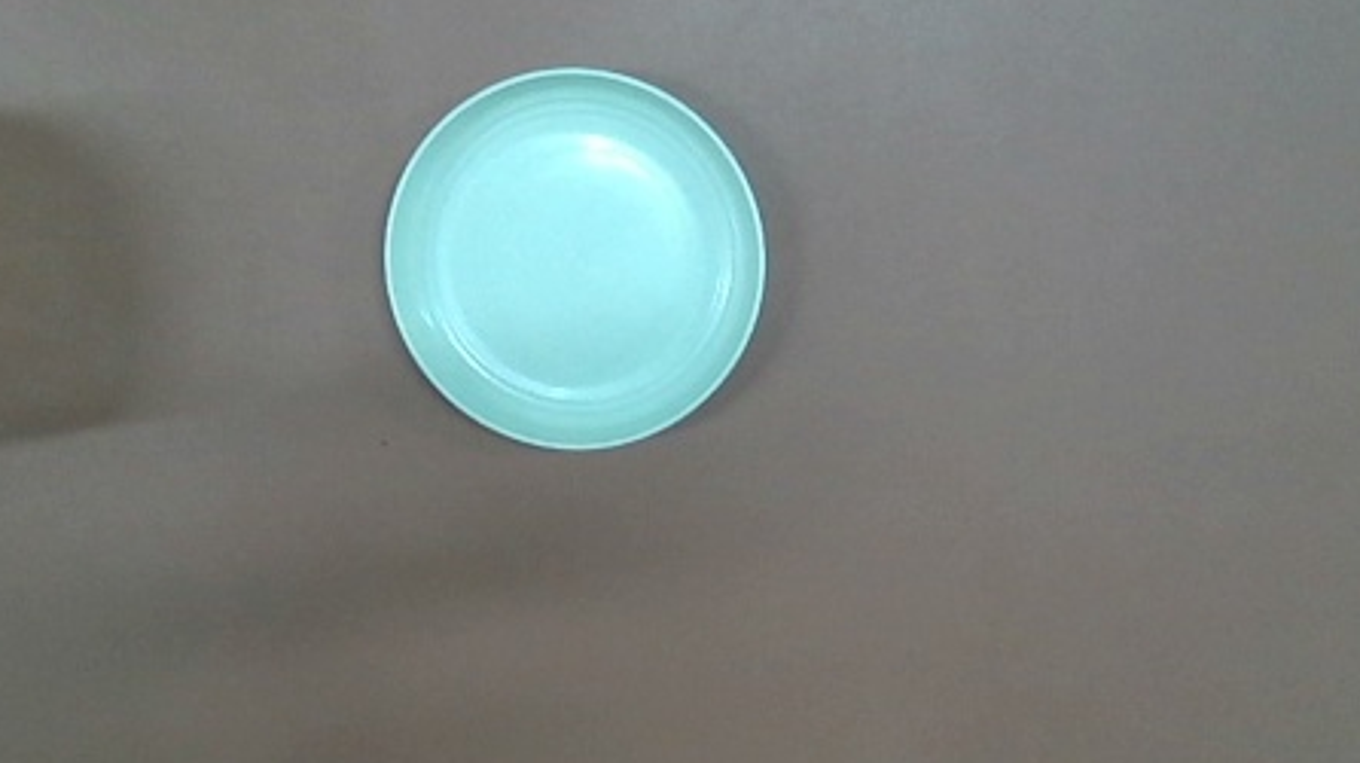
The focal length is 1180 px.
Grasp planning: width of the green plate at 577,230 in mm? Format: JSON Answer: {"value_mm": 198}
